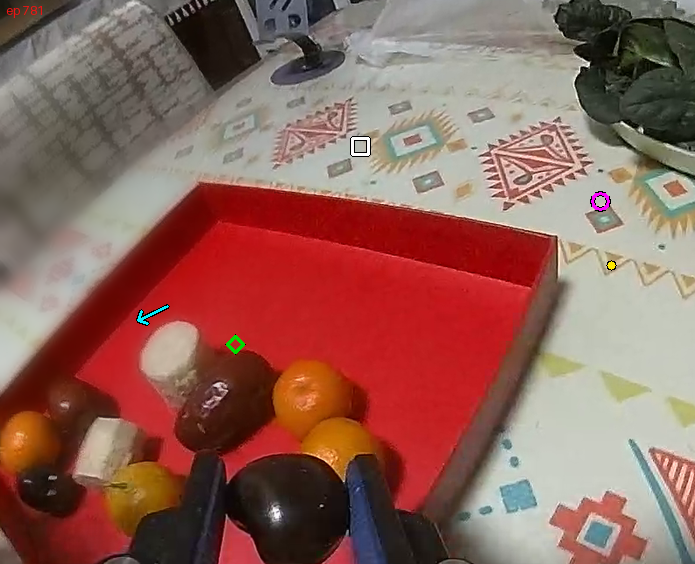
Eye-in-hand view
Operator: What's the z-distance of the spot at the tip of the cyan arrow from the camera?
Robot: 312 millimetres
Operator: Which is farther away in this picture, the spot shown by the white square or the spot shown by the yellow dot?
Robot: The spot shown by the white square
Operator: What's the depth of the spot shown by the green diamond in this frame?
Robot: 274 millimetres
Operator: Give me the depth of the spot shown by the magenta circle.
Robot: 281 millimetres
